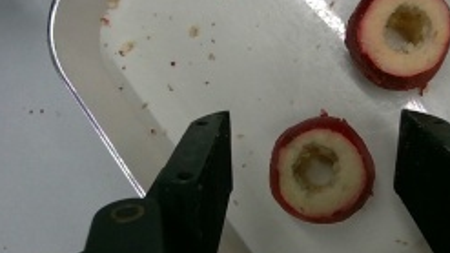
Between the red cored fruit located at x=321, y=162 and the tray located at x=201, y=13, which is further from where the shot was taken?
tray

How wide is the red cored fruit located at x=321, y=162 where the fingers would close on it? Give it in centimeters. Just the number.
2.9

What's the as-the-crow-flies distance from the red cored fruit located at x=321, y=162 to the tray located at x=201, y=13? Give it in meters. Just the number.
0.070

